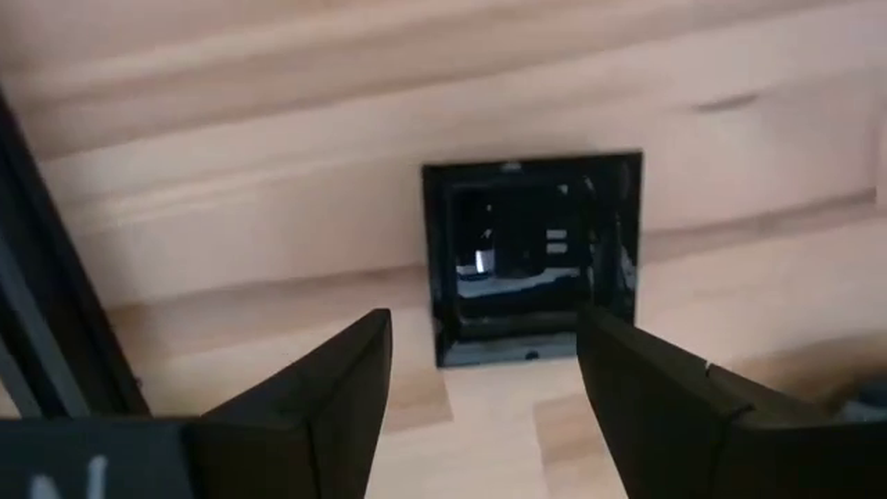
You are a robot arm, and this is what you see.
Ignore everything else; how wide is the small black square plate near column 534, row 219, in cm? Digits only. 6.3
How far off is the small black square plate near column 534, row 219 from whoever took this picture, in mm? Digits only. 132
